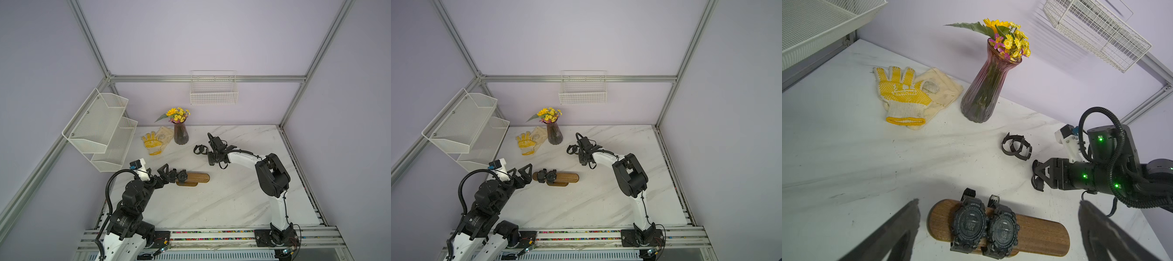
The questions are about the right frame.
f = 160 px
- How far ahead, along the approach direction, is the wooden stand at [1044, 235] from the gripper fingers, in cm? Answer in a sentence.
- To be level with the wooden stand at [1044, 235], the gripper must still advance 10.3cm.
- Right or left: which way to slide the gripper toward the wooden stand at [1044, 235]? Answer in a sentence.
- From the hand's current position, the wooden stand at [1044, 235] is to the right.
